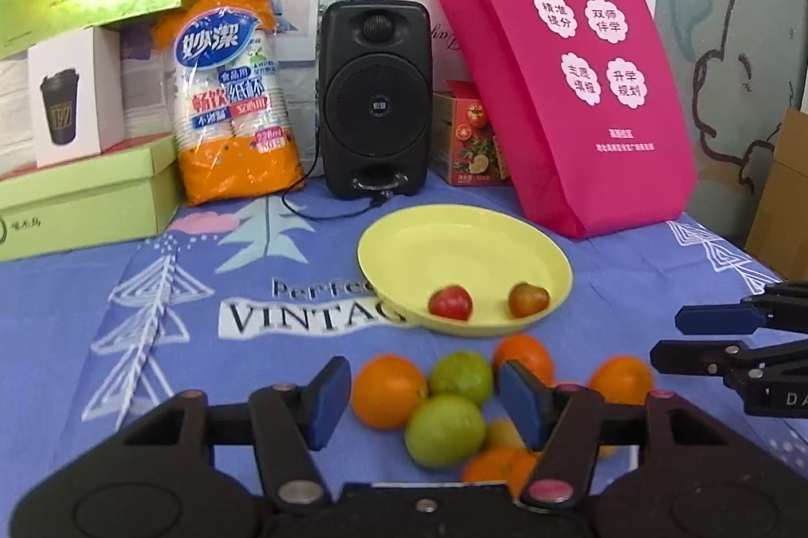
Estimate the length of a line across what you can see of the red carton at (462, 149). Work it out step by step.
Physical size: about 12.8 cm
Opposite edges: (442, 91), (474, 185)
Size in the image = sqrt((474 - 442)^2 + (185 - 91)^2) = 99 px
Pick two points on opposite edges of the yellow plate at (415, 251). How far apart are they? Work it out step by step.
Physical size: about 17.9 cm
Opposite edges: (357, 253), (570, 288)
Size in the image = sqrt((570 - 357)^2 + (288 - 253)^2) = 216 px
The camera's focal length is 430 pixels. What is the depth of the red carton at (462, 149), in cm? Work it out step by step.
Distance = focal length * physical size / size in the image = 430 * 12.8 / 99 = 55.6 cm
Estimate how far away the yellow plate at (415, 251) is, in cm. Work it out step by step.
Distance = focal length * physical size / size in the image = 430 * 17.9 / 216 = 35.6 cm
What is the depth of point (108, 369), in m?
0.225
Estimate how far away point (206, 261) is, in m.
0.359
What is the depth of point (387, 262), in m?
0.371
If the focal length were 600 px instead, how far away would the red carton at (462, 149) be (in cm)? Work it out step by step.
Distance = focal length * physical size / size in the image = 600 * 12.8 / 99 = 77.6 cm
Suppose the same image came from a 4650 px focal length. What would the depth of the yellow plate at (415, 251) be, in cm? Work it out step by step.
Distance = focal length * physical size / size in the image = 4650 * 17.9 / 216 = 385.3 cm
